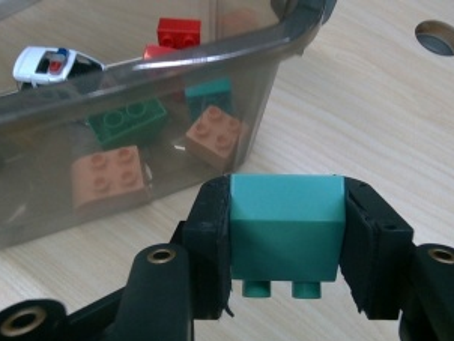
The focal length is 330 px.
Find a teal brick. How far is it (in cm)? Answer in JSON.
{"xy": [287, 217], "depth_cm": 8.7}
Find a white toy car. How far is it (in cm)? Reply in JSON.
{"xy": [45, 65], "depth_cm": 21.2}
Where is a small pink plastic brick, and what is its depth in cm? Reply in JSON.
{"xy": [217, 129], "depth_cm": 17.3}
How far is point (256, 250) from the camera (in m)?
0.09
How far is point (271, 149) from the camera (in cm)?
24.8
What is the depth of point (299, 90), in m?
0.27
